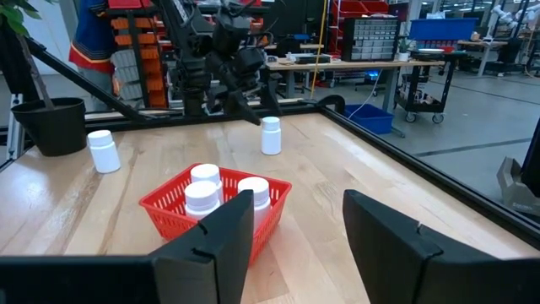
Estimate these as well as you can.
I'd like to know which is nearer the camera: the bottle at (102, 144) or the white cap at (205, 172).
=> the white cap
